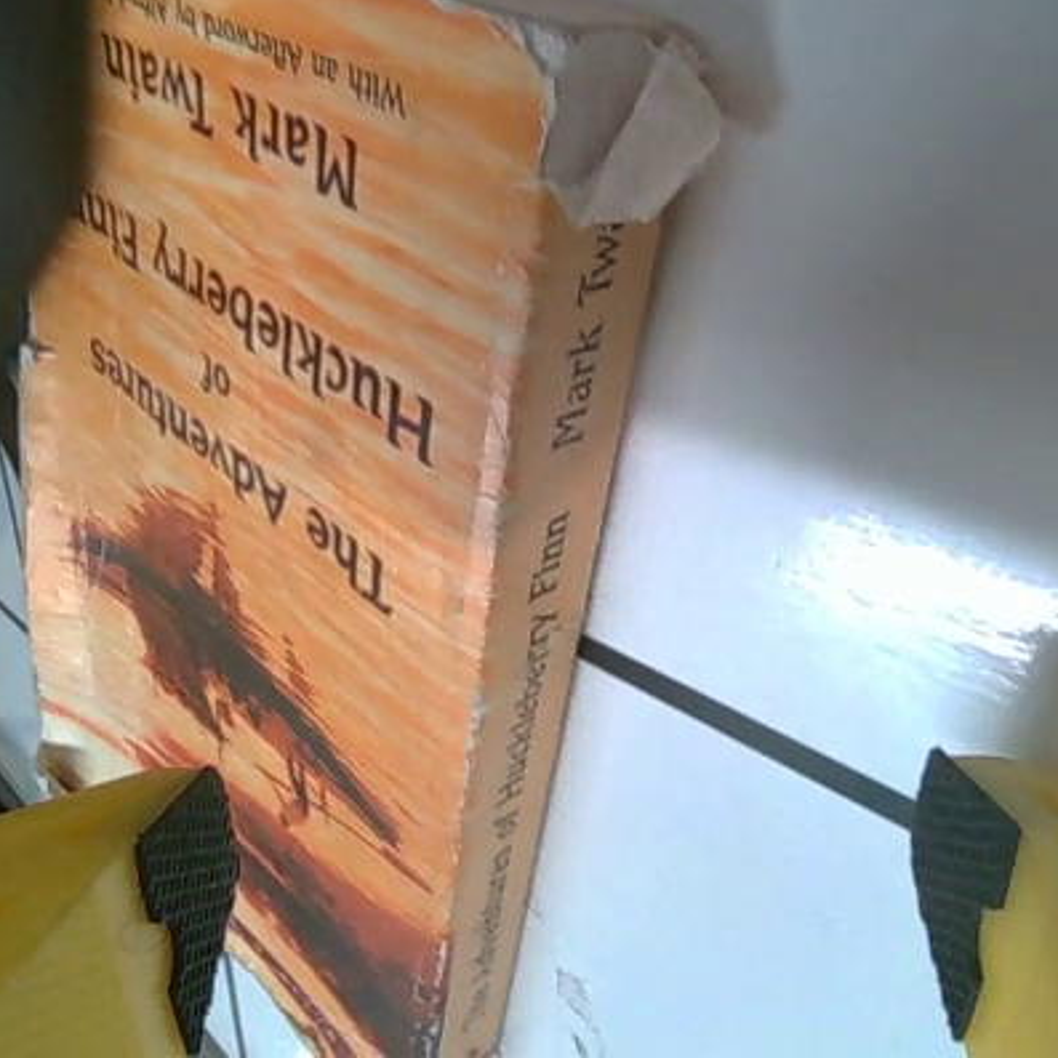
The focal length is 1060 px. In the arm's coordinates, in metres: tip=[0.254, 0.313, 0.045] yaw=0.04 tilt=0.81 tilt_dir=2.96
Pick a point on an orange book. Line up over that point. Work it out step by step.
Orange book: at (283, 395)
Going straight down, the gripper lands at: (785, 678)
Gap right in the image ≈ -0.060 m
Gap up in the image ≈ 0.026 m
Image right, in the arm's axes = (cos(yaw), sin(yaw)) = (cos(0.04), sin(0.04)) = (0.999, 0.040)
Image up, in the arm's axes = (-sin(yaw), cos(yaw)) = (-0.040, 0.999)
Move = gap right * image right + gap up * image up = -0.060 * (0.999, 0.040) + 0.026 * (-0.040, 0.999) = (-0.061, 0.024) m
Goal = tip + move = (0.254, 0.313) + (-0.061, 0.024) = (0.193, 0.337) m
Distance to move = sqrt((-0.061)^2 + 0.024^2) = 0.066 m
Lined up before moving (within 0.02 m)? 0.066 >= 0.02, so no
